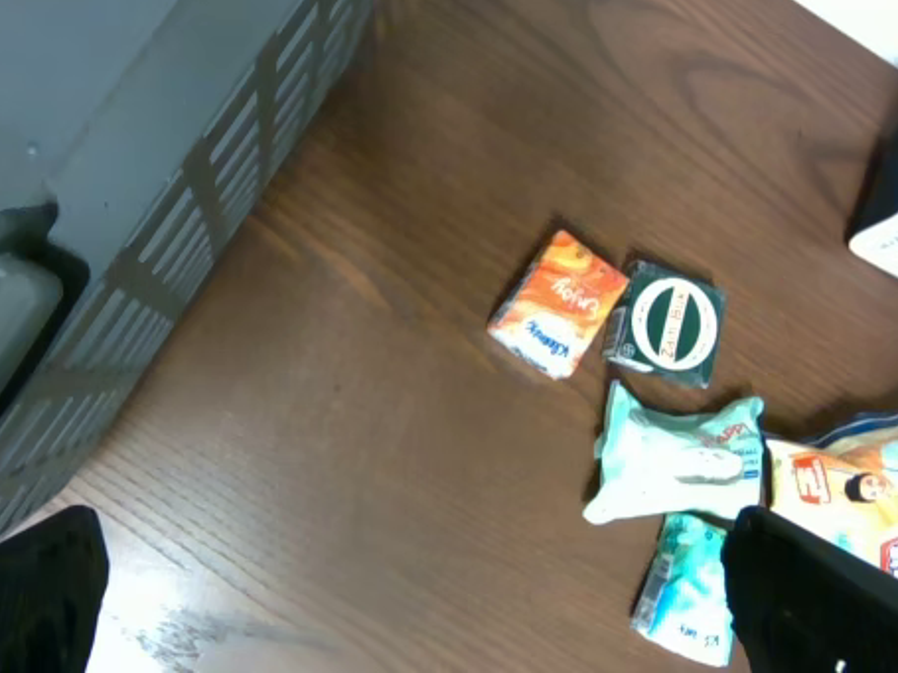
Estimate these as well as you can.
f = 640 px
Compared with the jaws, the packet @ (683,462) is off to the right.
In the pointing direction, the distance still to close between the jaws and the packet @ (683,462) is 8.8 inches.
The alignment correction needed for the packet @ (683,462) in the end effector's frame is 6.2 inches right and 6.4 inches down.
